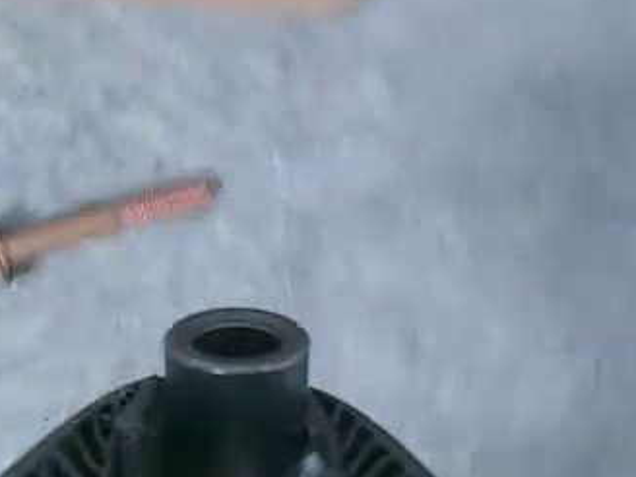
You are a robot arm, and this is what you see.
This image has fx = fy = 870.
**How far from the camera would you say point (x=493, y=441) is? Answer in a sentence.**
Measured from the camera, point (x=493, y=441) is 0.286 metres away.

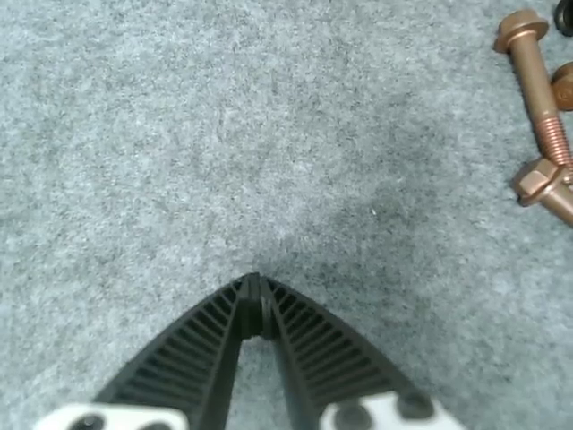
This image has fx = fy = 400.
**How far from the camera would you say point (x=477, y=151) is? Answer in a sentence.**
Measured from the camera, point (x=477, y=151) is 0.168 metres away.

